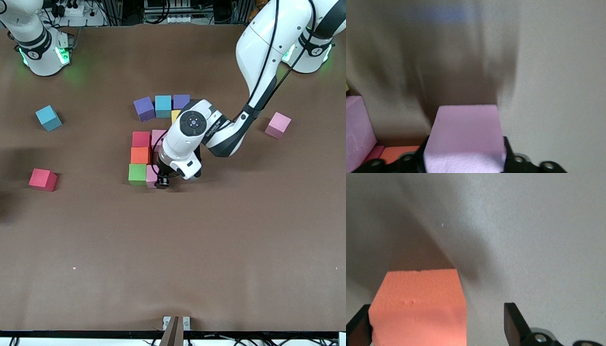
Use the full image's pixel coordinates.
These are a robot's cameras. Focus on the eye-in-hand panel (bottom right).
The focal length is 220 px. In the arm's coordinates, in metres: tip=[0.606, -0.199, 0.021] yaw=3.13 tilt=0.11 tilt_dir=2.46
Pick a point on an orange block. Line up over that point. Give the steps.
Orange block: pixel (419, 314)
Where the gripper would land: (440, 306)
Offset right in the picture ≈ -0.013 m
Offset up in the picture ≈ 0.016 m (measured parallel to the ground, though from here the point appears below the landing spot)
Picture right, in the arm's axes = (cos(yaw), sin(yaw)) = (cos(3.13), sin(3.13)) = (-1.000, 0.012)
Picture up, in the arm's axes = (-sin(yaw), cos(yaw)) = (-0.012, -1.000)
Move = offset right × picture right + offset up × picture up = -0.013 × (-1.000, 0.012) + 0.016 × (-0.012, -1.000) = (0.013, -0.016) m
New position = tip + move = (0.606, -0.199) + (0.013, -0.016) = (0.619, -0.215) m
Distance to move = √(0.013² + (-0.016)²) = 0.021 m
Lined up before moving (within 0.02 m)? 0.021 ≥ 0.02, so no
